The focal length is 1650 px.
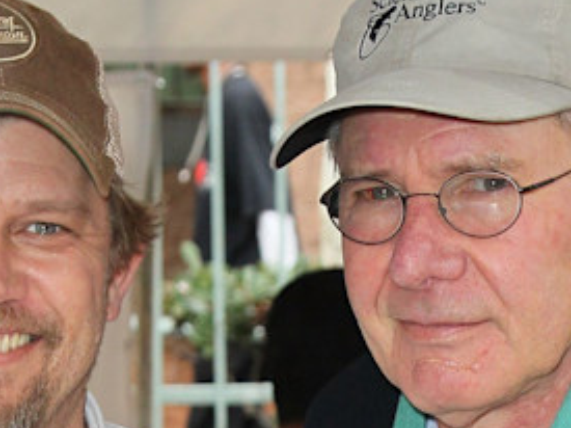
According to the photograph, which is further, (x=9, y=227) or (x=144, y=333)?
(x=144, y=333)

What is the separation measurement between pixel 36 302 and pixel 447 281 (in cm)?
57

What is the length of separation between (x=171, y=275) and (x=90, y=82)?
15.6 feet

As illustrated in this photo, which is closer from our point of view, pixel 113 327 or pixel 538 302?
pixel 538 302

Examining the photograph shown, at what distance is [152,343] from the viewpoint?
4.02 metres

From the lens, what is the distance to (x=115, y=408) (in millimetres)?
3774

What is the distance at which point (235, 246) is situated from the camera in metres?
5.36

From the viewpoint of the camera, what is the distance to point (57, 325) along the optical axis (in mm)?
2271

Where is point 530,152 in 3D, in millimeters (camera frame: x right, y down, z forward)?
(318, -79, 2147)

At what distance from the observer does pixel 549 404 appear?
2.24 metres

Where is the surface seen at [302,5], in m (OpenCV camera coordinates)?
(0.04, -0.46, 3.66)

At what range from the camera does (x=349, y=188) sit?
7.40 ft

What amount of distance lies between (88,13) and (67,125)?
4.36ft

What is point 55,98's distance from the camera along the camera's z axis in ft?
7.57

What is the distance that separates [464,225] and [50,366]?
1.97ft

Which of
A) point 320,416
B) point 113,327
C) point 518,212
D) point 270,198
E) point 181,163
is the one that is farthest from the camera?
point 181,163

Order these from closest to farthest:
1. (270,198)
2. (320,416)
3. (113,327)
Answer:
(320,416) → (113,327) → (270,198)

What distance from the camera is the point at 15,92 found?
2.27m

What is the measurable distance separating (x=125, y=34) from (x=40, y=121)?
134cm

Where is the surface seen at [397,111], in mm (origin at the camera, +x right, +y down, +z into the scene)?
(149, -137, 2206)

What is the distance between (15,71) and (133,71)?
4.85ft

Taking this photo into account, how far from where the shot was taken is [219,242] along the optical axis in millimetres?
4702

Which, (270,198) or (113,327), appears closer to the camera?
(113,327)
